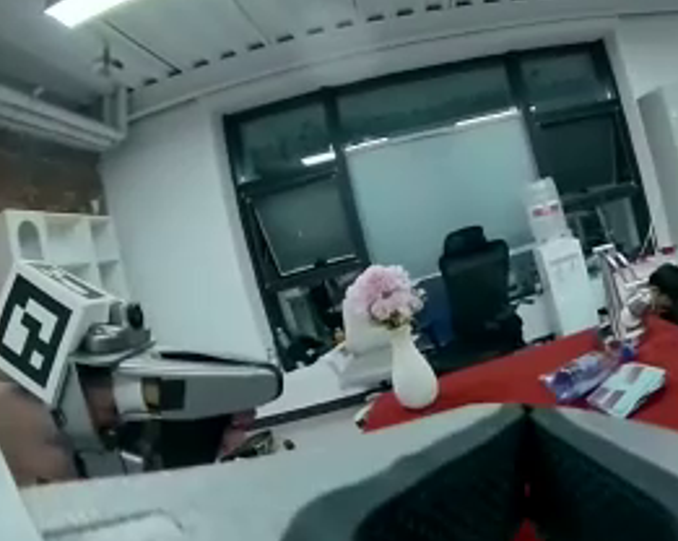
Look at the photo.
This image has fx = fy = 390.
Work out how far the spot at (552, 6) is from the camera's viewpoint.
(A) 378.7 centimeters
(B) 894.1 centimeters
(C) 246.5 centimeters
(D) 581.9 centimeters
(C)
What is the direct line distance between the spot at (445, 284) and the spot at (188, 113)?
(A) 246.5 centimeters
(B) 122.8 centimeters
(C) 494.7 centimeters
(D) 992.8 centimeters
(A)
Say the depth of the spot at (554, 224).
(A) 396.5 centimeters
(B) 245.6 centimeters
(B)
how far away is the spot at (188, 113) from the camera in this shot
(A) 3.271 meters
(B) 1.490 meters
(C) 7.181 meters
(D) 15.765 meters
(A)
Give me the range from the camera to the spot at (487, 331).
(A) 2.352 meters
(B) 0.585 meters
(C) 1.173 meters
(A)
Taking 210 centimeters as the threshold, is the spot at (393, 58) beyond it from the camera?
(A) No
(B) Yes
(B)
